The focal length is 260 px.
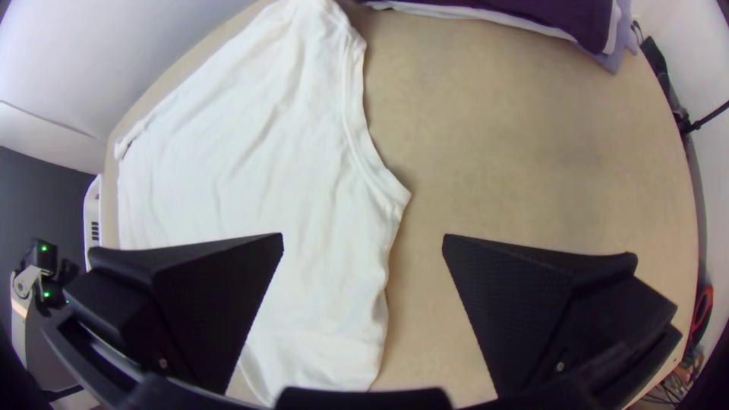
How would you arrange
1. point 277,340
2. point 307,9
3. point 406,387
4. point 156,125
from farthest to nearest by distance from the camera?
point 156,125
point 307,9
point 277,340
point 406,387

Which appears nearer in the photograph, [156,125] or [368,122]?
[368,122]

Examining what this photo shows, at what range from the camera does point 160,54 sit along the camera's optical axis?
19.55 inches

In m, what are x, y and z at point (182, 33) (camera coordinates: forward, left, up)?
(0.467, 0.463, 0.358)

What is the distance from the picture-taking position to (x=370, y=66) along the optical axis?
0.261 meters

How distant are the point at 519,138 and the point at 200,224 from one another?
1.268 feet

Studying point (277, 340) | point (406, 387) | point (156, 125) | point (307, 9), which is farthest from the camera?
point (156, 125)

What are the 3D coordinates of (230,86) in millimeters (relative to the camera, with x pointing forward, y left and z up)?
(329, 196, 128)

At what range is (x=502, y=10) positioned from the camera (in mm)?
186

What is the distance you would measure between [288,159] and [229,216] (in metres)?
0.107

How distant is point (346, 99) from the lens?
26.2cm

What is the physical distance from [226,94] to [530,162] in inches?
15.10

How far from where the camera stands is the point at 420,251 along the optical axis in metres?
0.212

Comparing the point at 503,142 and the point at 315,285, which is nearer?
the point at 503,142

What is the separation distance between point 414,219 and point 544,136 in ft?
0.468

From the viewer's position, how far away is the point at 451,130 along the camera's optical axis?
22.3 centimetres

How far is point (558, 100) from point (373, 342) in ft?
0.949

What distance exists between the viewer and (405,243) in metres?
0.217

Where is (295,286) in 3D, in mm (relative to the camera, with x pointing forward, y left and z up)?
(240, 71, -114)

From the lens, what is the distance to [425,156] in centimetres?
22.6

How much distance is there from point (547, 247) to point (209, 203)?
38.2 centimetres

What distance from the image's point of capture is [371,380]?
198 mm

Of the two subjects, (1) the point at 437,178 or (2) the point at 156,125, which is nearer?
(1) the point at 437,178
